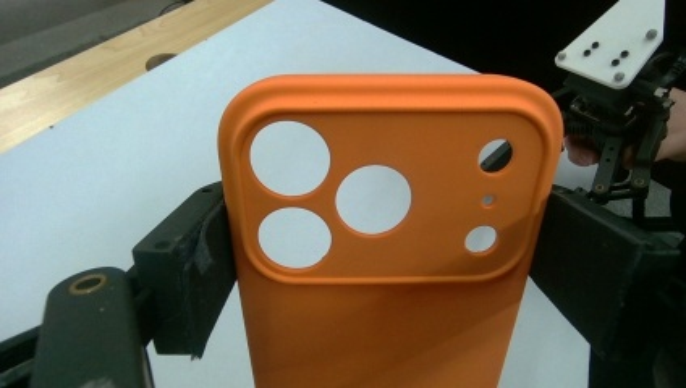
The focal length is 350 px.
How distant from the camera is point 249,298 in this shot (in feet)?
0.29

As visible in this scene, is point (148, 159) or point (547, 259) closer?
point (547, 259)

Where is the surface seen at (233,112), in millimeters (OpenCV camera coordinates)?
(-22, -17, 72)

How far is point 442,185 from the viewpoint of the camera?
0.08m

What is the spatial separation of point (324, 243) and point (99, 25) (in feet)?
5.77

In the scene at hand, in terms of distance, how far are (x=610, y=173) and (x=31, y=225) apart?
43.5cm

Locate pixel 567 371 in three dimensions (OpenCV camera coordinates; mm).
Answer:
(173, 137, 269)

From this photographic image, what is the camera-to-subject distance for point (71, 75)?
38.8cm

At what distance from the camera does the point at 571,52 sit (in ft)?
0.86

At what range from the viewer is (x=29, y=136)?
13.12 inches

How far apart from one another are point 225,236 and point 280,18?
48.4 centimetres

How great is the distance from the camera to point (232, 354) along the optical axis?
0.24 meters

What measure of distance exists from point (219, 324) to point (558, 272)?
0.23 meters

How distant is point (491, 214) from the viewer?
0.265 feet

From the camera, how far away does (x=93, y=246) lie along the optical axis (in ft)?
0.86

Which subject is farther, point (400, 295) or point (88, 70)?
point (88, 70)

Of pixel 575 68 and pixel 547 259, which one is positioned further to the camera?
pixel 575 68

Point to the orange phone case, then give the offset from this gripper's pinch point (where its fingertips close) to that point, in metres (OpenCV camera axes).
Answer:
(381, 267), offset (0.000, 0.016, -0.025)
